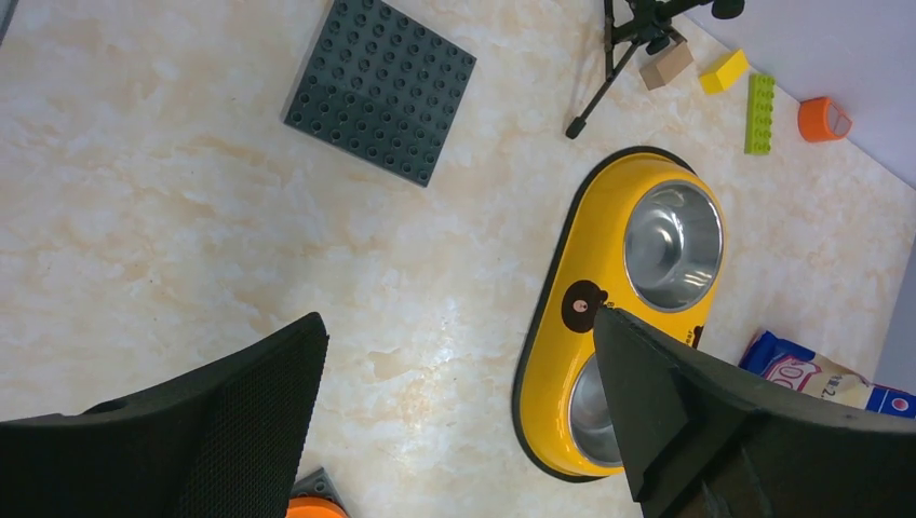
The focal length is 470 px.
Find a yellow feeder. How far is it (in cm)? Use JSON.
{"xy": [604, 249], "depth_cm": 46.0}
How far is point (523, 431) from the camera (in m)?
0.480
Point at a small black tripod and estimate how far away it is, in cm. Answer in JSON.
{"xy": [628, 33], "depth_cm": 43.8}
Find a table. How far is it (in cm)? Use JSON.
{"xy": [162, 216], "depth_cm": 34.6}
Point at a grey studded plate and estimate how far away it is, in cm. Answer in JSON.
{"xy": [380, 87], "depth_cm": 39.3}
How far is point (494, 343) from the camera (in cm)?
46.5
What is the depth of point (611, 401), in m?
0.135
